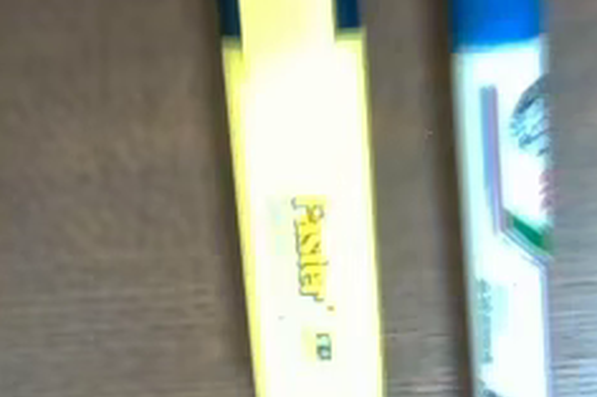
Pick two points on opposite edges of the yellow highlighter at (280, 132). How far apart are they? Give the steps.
Real size ≈ 2.4 cm
Opposite edges: (231, 136), (367, 125)
Size in pixels = √((367 - 231)² + (136 - 125)²) = 136 px
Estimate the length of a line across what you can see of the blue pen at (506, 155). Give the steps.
Real size ≈ 1.6 cm
Opposite edges: (459, 158), (547, 154)
Size in pixels = √((547 - 459)² + (158 - 154)²) = 88 px
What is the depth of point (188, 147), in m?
0.16
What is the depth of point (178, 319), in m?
0.17
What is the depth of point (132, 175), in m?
0.16
